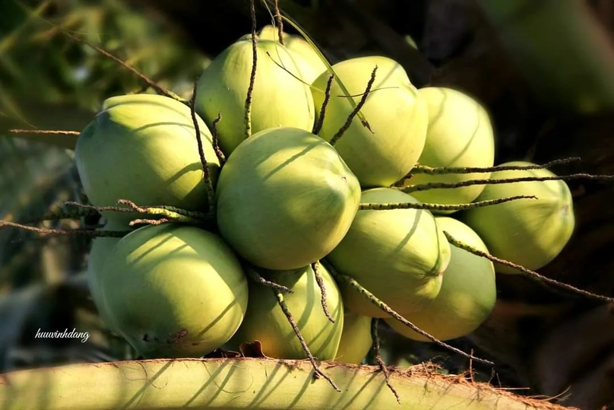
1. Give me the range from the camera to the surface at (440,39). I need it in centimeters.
211
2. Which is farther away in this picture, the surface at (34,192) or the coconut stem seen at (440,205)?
surface at (34,192)
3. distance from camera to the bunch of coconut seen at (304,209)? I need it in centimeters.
147
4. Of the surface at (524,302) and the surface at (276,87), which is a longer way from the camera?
surface at (524,302)
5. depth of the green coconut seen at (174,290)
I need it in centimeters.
146
